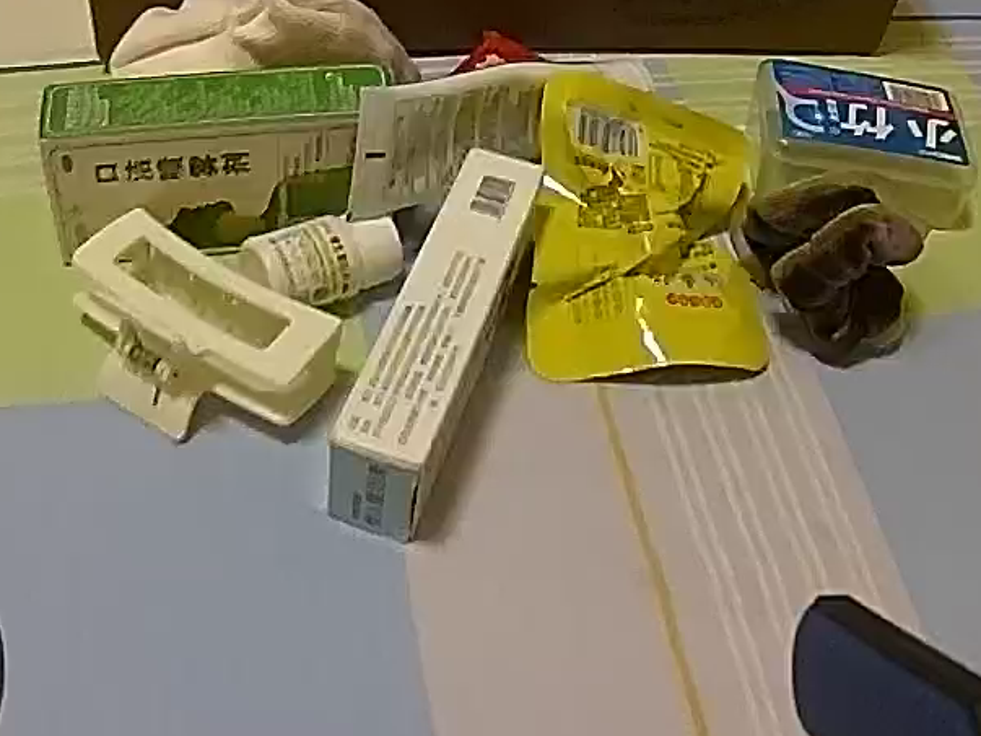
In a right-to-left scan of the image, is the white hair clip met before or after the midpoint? After
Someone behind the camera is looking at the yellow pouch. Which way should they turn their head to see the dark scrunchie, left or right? Right
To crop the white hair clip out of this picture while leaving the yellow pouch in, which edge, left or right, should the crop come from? Left
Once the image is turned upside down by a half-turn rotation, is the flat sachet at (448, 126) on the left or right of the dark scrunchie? Right
